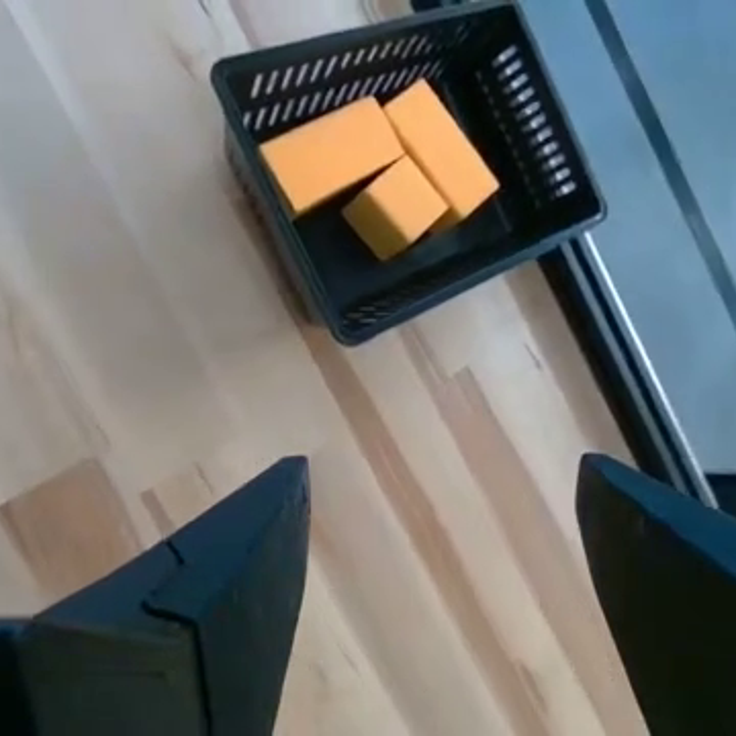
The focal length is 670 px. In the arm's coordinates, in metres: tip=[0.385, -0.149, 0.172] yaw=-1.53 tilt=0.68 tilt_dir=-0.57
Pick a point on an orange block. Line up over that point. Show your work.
Orange block: at (342, 146)
Going straight down, the gripper lands at: (230, 489)
Offset right in the picture: about 0.033 m
Offset up in the picture: about 0.143 m
Picture right, in the arm's axes = (cos(yaw), sin(yaw)) = (cos(-1.53), sin(-1.53)) = (0.041, -0.999)
Picture up, in the arm's axes = (-sin(yaw), cos(yaw)) = (0.999, 0.041)
Move = offset right * picture right + offset up * picture up = 0.033 * (0.041, -0.999) + 0.143 * (0.999, 0.041) = (0.144, -0.027) m
Goal = tip + move = (0.385, -0.149) + (0.144, -0.027) = (0.529, -0.176) m
Distance to move = sqrt(0.144^2 + (-0.027)^2) = 0.147 m
Already lined up (within 0.02 m)? 0.147 >= 0.02, so no
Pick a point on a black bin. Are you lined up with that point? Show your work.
Black bin: at (461, 48)
Going straight down, the gripper lands at: (230, 489)
Offset right in the picture: about 0.094 m
Offset up in the picture: about 0.210 m
Picture right, in the arm's axes = (cos(yaw), sin(yaw)) = (cos(-1.53), sin(-1.53)) = (0.041, -0.999)
Picture up, in the arm's axes = (-sin(yaw), cos(yaw)) = (0.999, 0.041)
Move = offset right * picture right + offset up * picture up = 0.094 * (0.041, -0.999) + 0.210 * (0.999, 0.041) = (0.214, -0.085) m
Goal = tip + move = (0.385, -0.149) + (0.214, -0.085) = (0.599, -0.234) m
Distance to move = sqrt(0.214^2 + (-0.085)^2) = 0.230 m
Lined up (within 0.02 m)? 0.230 >= 0.02, so no
